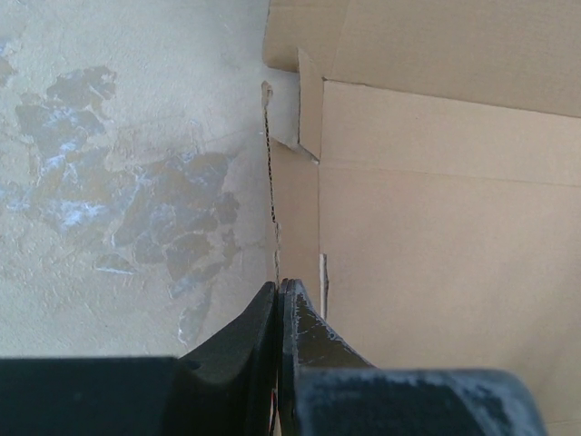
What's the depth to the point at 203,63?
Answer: Approximately 25.7cm.
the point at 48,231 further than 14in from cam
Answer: No.
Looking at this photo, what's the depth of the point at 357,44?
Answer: Approximately 25.6cm.
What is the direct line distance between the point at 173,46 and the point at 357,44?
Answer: Approximately 11.9cm.
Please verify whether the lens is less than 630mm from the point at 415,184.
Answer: Yes.
